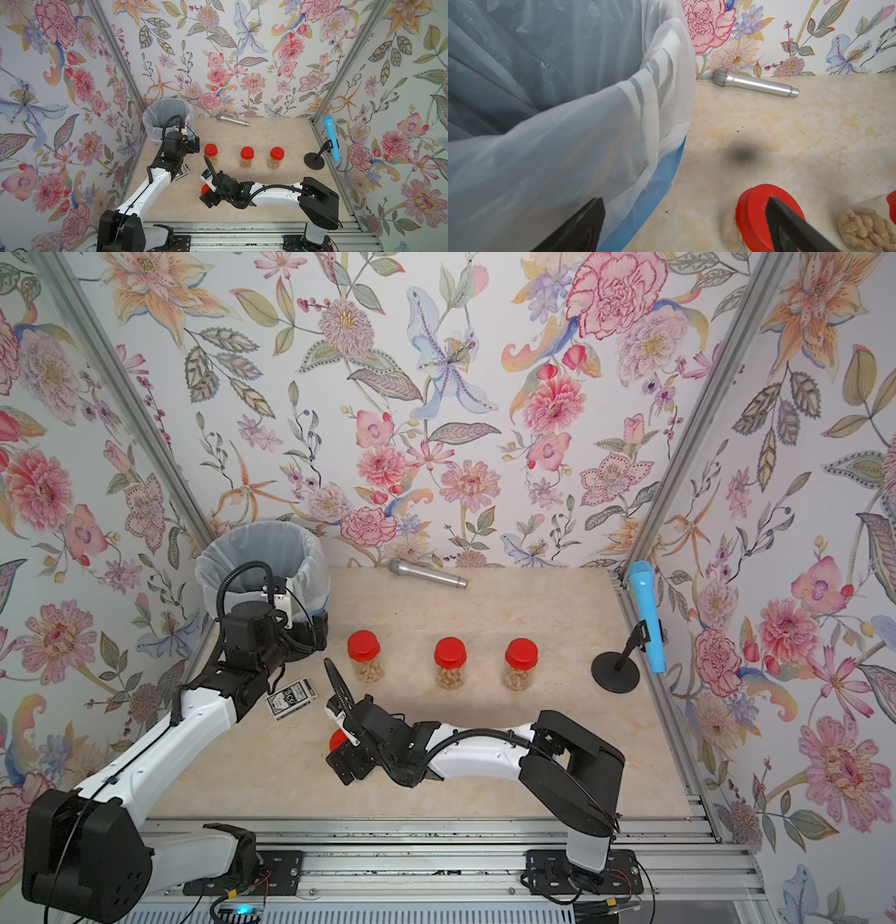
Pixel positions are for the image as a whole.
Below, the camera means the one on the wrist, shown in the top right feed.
Q: left or right of the jaws: the white-lined bin at pixel (655, 70)
Reply in plain English.
A: For the white-lined bin at pixel (655, 70), it's left.
Q: Project the fingertip-to-white-lined bin at pixel (655, 70) vector onto the approach axis: how long is it? Reply in plain English.
A: The white-lined bin at pixel (655, 70): 4.6 cm.
Q: Compute the up-down displacement of the white-lined bin at pixel (655, 70) from the gripper's pointing axis in the gripper's own frame. Reply in plain English.
A: Moving 6.2 cm up aligns it.
